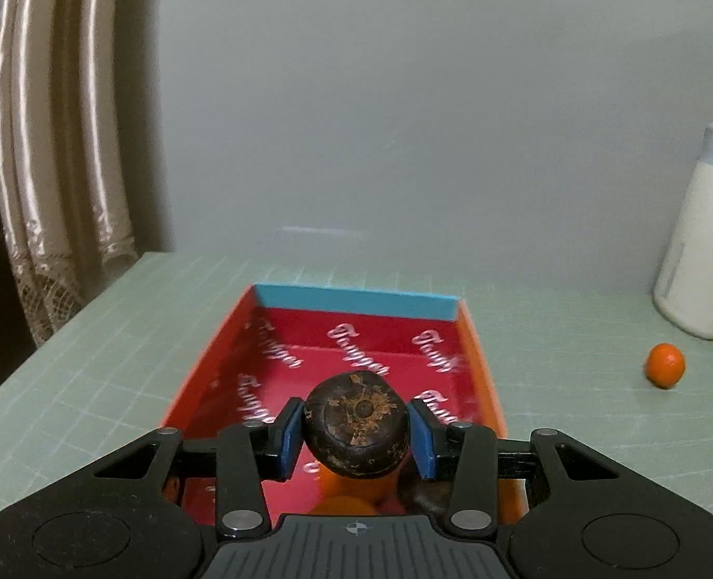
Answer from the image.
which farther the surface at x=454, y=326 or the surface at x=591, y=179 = the surface at x=591, y=179
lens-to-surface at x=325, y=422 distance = 12 cm
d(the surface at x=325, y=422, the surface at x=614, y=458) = 23 cm
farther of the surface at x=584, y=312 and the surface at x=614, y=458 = the surface at x=584, y=312
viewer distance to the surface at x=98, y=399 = 24 cm
